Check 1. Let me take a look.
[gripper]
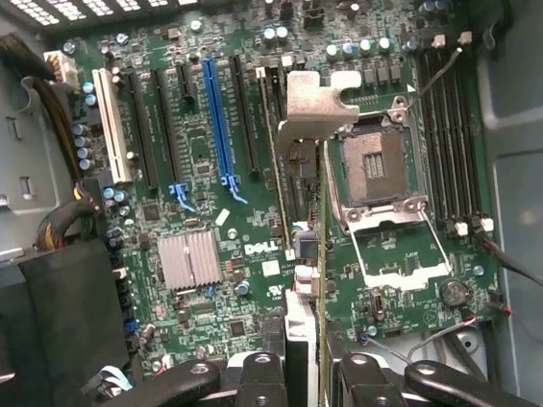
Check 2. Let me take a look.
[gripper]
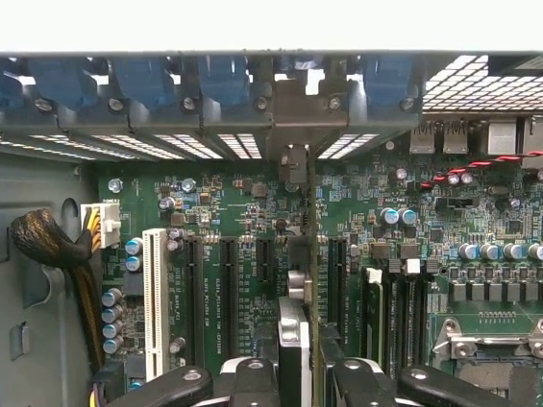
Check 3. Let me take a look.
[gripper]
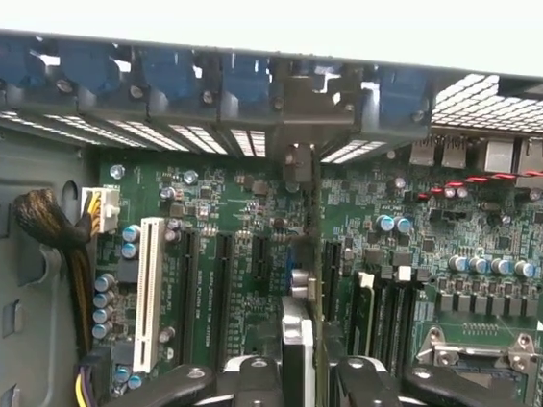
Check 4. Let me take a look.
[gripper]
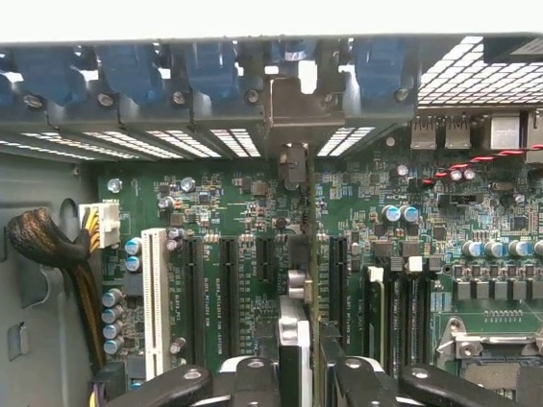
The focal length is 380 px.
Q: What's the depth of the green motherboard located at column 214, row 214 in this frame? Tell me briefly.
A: Approximately 21.5 centimeters.
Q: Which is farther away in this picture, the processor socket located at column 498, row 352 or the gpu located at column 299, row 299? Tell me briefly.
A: The processor socket.
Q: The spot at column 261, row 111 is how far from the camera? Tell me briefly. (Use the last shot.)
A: Around 10.5 centimeters.
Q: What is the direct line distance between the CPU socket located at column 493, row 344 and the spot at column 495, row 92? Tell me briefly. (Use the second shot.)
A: 14.4 centimeters or so.
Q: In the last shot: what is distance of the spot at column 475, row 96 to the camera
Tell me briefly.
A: Depth: 16.0 centimeters.
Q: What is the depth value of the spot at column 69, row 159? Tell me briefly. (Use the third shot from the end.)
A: About 19.3 centimeters.
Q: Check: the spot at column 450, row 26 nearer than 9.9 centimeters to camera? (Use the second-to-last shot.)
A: yes
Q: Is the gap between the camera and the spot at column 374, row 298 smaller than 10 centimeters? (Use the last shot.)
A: no
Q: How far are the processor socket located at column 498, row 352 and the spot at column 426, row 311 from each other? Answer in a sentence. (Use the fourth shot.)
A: I get 4.9 centimeters.
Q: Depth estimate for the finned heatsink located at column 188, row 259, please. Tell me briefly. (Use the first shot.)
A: 29.9 centimeters.
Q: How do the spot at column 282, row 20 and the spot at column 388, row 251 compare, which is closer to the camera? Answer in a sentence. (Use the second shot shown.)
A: The spot at column 282, row 20 is closer.
